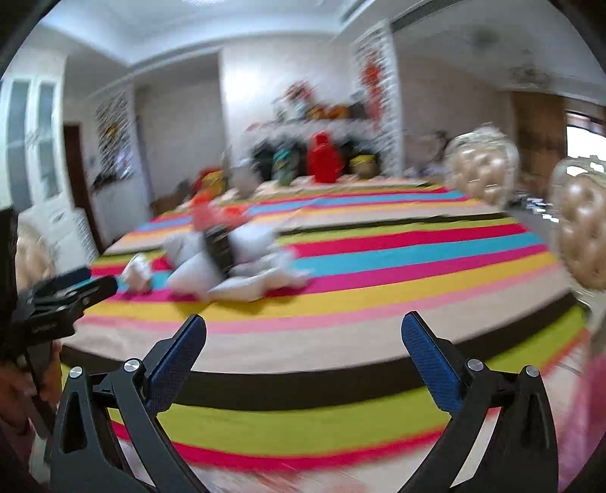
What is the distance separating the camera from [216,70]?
271.2 cm

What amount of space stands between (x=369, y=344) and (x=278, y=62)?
337.1cm

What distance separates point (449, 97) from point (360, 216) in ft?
13.737

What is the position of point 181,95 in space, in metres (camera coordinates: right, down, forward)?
(-2.172, -2.725, 3.002)

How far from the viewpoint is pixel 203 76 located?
9.187ft

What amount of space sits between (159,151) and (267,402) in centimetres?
458.7

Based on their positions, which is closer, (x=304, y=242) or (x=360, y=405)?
(x=360, y=405)

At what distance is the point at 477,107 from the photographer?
9.706ft

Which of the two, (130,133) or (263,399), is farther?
(130,133)

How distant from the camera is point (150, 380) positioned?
58 mm

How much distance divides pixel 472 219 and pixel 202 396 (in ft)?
2.267

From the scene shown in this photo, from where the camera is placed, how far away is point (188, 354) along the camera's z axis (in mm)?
86

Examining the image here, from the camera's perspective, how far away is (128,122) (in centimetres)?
238.7

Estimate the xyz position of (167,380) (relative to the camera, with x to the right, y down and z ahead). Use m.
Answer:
(-0.052, 0.049, 0.066)

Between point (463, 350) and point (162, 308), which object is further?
point (162, 308)

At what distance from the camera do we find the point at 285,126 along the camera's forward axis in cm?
243.3

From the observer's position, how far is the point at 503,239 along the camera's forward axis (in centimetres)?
39.4

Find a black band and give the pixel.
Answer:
[303,383]
